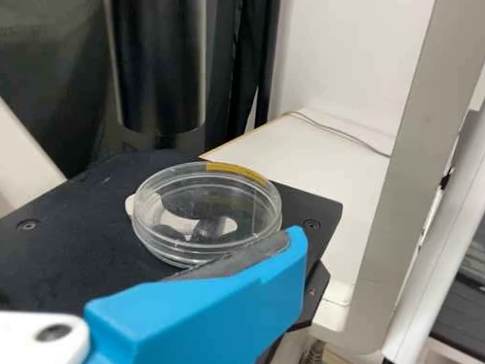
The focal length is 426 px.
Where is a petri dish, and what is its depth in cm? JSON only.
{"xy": [209, 210], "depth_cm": 29.4}
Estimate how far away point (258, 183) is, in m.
0.306
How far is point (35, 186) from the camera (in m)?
0.310
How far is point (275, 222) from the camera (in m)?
0.278
